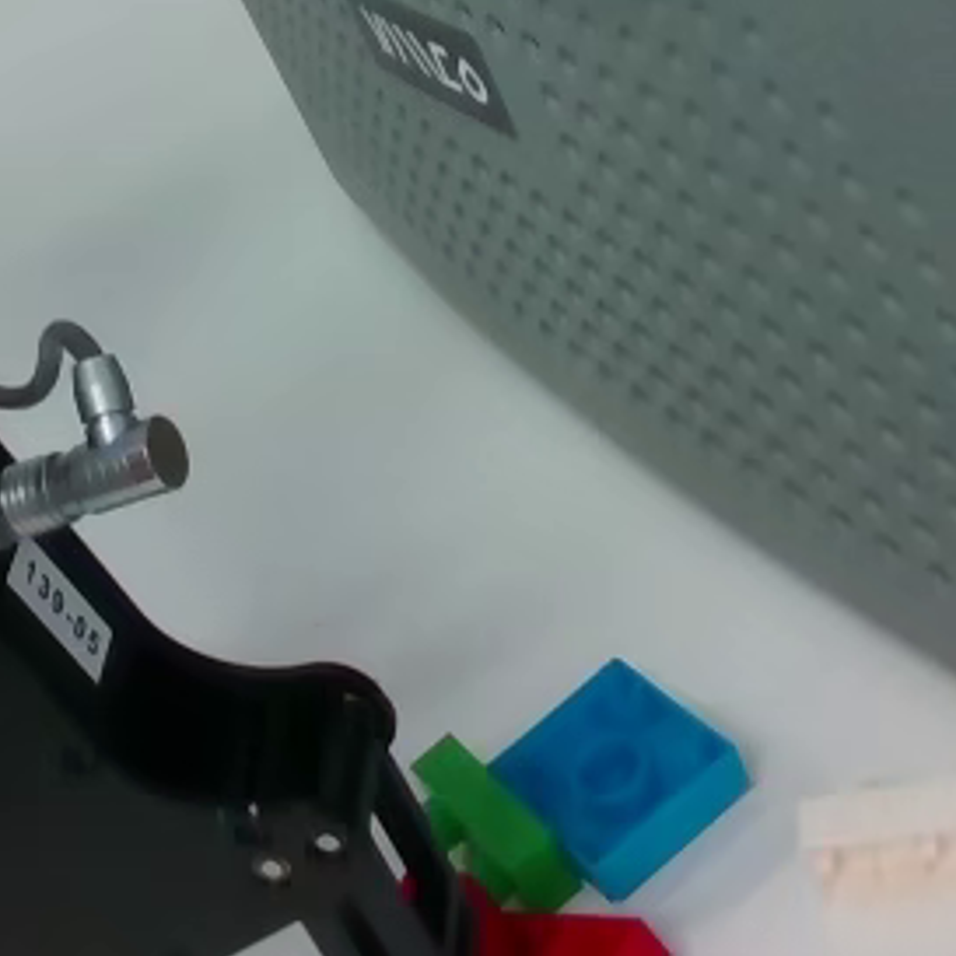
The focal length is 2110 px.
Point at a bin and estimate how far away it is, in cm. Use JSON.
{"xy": [824, 218], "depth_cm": 28.2}
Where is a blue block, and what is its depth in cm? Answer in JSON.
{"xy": [621, 775], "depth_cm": 35.2}
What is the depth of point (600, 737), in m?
0.360
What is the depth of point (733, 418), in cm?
35.2
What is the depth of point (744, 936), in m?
0.331
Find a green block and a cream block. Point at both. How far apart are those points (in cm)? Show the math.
Green block: pixel (492, 821), depth ≈ 35.1 cm
Cream block: pixel (919, 842), depth ≈ 32.1 cm
Difference across the image ≈ 6.1 cm
Depth difference = 35.1 − 32.1 = 3.0 cm
Distance = √(difference across the image² + depth difference²) = √(6.1² + 3.0²) = 6.8 cm
